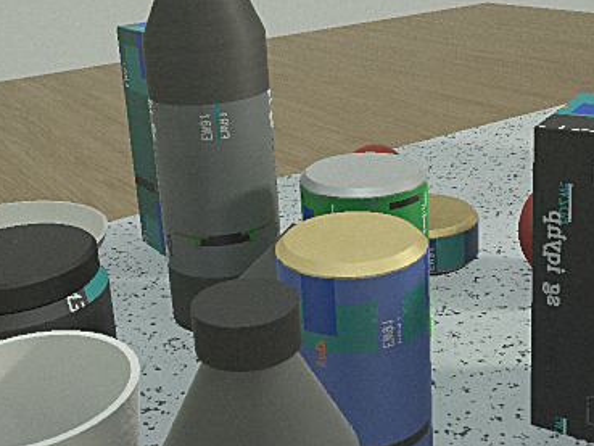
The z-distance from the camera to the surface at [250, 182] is 53 cm.
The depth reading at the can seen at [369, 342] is 36 cm.
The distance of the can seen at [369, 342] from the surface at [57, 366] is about 12 cm.
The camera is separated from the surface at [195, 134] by 51 cm.
